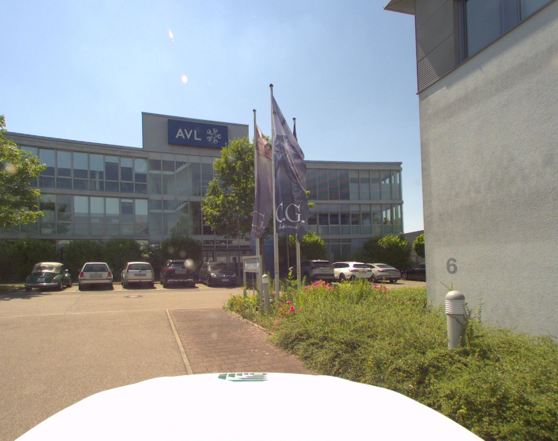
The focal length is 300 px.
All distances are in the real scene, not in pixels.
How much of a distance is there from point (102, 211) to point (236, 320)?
21771mm

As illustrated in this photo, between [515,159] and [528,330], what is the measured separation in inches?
138

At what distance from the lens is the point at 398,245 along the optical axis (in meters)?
29.3

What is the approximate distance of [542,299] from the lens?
258 inches

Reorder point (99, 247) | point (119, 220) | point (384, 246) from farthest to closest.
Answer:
point (384, 246), point (119, 220), point (99, 247)

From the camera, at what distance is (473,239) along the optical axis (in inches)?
313

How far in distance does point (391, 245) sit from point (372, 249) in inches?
62.4

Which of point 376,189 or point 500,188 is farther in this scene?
point 376,189

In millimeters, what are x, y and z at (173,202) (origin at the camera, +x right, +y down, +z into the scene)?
(-10431, -1702, 28827)

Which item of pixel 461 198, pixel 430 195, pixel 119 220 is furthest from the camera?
pixel 119 220

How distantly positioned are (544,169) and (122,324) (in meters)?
9.41

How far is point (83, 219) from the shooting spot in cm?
2319

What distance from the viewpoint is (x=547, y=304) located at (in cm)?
647

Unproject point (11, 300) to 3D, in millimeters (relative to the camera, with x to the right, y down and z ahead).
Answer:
(-10588, 3062, 10338)

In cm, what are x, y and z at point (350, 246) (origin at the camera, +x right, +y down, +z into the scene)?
(721, 279, 3293)

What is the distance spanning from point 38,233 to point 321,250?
23.2m

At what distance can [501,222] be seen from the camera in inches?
292

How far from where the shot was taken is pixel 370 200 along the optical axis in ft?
111

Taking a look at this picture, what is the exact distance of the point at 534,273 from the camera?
6731 mm

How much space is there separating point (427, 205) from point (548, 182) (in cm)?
275

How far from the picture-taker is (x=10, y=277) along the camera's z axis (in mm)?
17927

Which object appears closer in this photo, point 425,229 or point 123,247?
point 425,229

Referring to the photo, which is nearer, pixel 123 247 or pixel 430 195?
pixel 430 195
